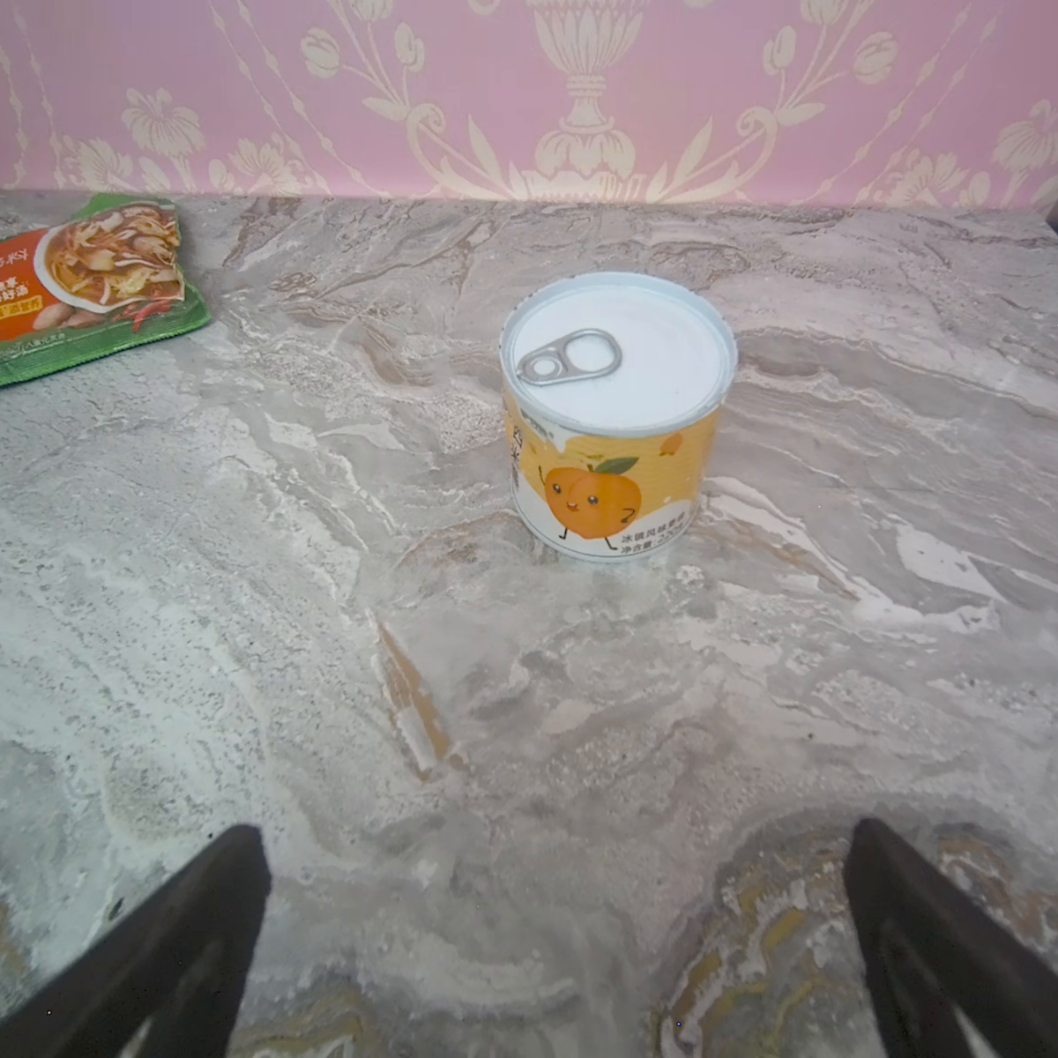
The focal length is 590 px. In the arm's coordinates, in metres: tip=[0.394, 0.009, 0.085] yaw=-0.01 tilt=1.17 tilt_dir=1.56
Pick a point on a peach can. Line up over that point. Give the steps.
Peach can: at (613, 429)
Spot straight below the gripper: (547, 929)
Offset right in the picture: about 0.021 m
Offset up in the picture: about 0.104 m
Picture right, in the arm's axes = (cos(yaw), sin(yaw)) = (cos(-0.01), sin(-0.01)) = (1.000, -0.010)
Picture up, in the arm's axes = (-sin(yaw), cos(yaw)) = (0.010, 1.000)
Move = offset right * picture right + offset up * picture up = 0.021 * (1.000, -0.010) + 0.104 * (0.010, 1.000) = (0.022, 0.104) m
New position = tip + move = (0.394, 0.009) + (0.022, 0.104) = (0.416, 0.113) m
Distance to move = sqrt(0.022^2 + 0.104^2) = 0.106 m
Already lined up (within 0.02 m)? 0.106 >= 0.02, so no
